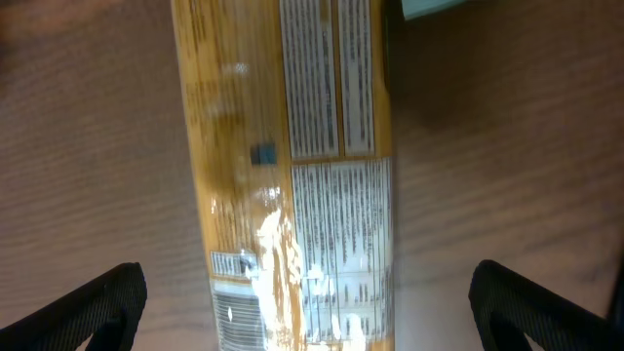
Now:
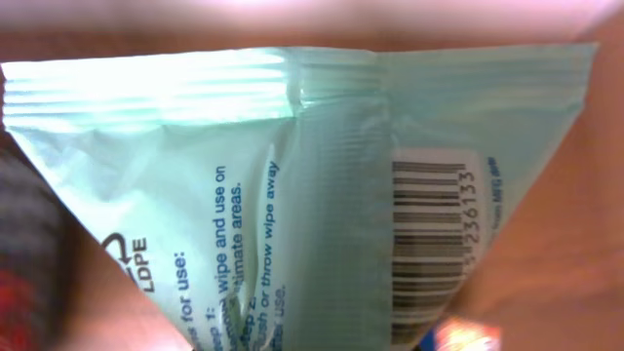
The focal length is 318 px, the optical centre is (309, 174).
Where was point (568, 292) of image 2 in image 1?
out of view
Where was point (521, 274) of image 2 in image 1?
out of view
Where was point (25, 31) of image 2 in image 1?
out of view
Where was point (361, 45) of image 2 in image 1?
out of view
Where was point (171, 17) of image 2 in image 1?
out of view
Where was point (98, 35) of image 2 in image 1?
out of view
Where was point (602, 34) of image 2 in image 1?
out of view
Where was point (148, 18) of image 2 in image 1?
out of view
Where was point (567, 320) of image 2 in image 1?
out of view
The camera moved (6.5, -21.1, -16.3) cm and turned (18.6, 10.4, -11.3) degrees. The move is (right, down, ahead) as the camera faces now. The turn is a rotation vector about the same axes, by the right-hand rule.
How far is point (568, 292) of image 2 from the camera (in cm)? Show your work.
In image 1: out of view, so can't triangulate
Depth by eye ~ 35.0 cm
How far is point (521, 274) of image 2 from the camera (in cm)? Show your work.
In image 1: out of view, so can't triangulate
Depth by eye ~ 34.9 cm
